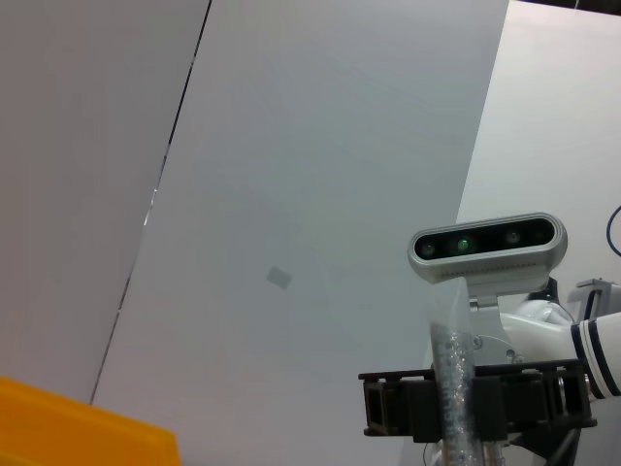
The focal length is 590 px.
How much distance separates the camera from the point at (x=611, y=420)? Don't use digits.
one thousand seven hundred seventy-one millimetres
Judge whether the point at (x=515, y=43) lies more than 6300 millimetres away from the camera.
no
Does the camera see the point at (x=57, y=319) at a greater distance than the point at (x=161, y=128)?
no
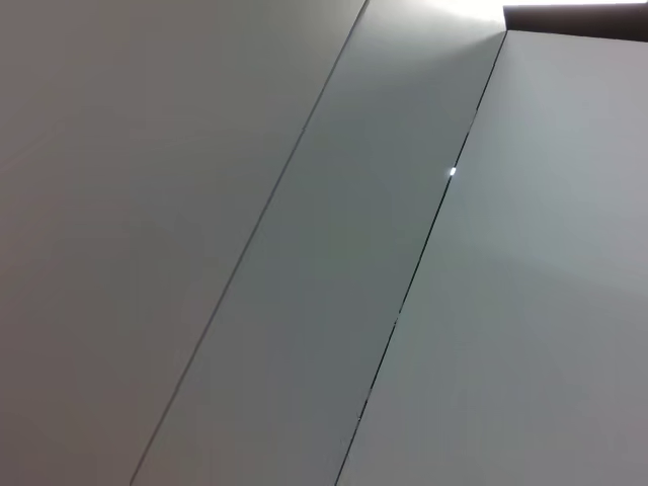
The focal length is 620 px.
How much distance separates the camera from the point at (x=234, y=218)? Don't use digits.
five hundred thirty-two millimetres
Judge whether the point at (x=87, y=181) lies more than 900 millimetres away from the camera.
no
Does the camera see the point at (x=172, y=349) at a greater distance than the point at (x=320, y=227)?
no
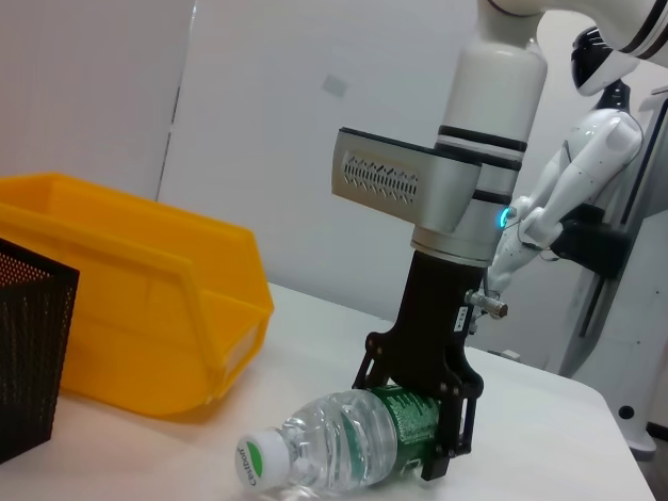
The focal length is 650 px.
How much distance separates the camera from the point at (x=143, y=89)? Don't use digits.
seven hundred fifty-five millimetres
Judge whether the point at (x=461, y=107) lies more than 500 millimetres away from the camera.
no
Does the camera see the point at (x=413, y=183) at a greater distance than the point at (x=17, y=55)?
no
